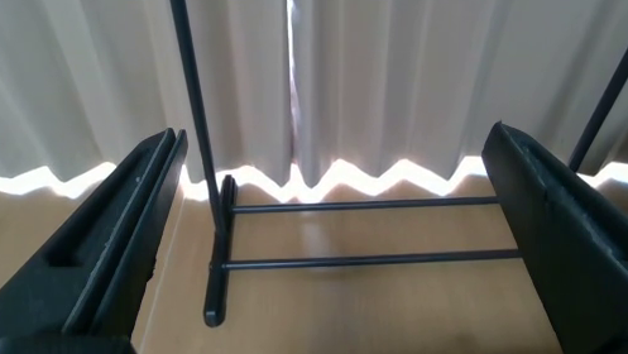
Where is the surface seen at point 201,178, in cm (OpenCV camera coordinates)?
(-28.9, 0.4, 106.1)

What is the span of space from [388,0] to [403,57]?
0.14 metres

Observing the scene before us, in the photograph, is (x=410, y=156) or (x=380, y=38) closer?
(x=380, y=38)

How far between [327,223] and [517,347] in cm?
46.1

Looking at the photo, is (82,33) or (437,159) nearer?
(82,33)

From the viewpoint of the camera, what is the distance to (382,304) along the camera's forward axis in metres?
0.87

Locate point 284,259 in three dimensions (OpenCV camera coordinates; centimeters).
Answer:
(-6.5, 18.2, 92.9)

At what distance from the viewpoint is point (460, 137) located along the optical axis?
0.99 meters

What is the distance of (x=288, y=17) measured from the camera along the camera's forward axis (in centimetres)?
78.0

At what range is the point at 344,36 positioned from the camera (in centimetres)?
84.0

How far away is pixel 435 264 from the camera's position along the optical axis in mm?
932

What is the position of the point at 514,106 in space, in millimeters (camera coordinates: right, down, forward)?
(468, -165, 969)

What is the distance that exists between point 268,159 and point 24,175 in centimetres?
66.2

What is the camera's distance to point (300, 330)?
0.82 meters

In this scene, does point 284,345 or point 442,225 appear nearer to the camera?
point 284,345

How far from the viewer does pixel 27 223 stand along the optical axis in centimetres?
101.8

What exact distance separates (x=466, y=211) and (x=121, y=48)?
34.48 inches

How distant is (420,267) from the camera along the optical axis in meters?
0.93

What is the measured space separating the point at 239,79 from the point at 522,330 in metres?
0.78

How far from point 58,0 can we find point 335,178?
722 millimetres

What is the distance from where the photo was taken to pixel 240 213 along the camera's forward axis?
3.380ft
